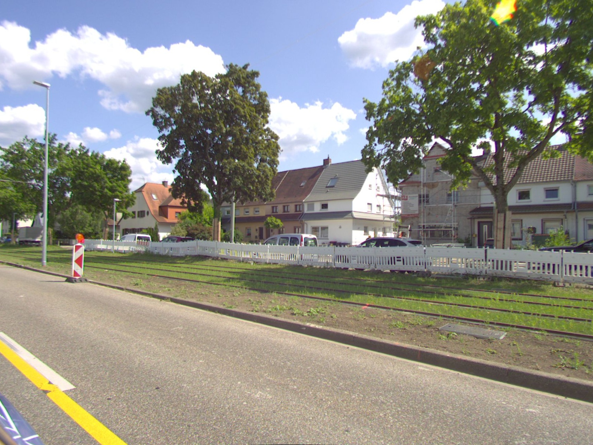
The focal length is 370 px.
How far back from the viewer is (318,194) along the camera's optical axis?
42358 mm

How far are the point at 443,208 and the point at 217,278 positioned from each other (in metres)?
24.6

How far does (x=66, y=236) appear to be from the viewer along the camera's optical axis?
6576cm

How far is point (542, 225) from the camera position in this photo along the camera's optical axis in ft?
90.2

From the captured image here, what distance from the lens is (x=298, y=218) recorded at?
42137 mm

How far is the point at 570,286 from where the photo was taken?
35.7 feet

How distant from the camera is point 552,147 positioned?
1545cm

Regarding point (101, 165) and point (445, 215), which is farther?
point (101, 165)

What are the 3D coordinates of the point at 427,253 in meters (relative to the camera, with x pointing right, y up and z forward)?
(5.07, -1.17, 14.35)

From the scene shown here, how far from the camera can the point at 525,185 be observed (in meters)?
28.4

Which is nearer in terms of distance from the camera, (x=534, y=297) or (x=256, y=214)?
(x=534, y=297)

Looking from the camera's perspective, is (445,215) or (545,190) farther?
(445,215)

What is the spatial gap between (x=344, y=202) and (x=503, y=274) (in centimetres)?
2644

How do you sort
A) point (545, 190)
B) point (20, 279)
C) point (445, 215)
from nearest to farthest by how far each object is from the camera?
point (20, 279), point (545, 190), point (445, 215)

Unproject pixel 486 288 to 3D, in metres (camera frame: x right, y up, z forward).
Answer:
(5.69, -1.91, 11.12)

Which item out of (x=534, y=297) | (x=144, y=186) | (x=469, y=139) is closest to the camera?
(x=534, y=297)

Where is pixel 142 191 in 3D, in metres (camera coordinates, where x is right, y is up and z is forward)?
(-24.63, 4.80, 58.74)

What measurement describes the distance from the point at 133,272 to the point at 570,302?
14818 mm

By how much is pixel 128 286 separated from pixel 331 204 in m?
30.9

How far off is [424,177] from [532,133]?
57.9ft

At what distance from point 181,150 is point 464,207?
75.5 ft

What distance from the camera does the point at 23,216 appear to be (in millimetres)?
54535

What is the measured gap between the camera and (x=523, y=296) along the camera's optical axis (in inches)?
388
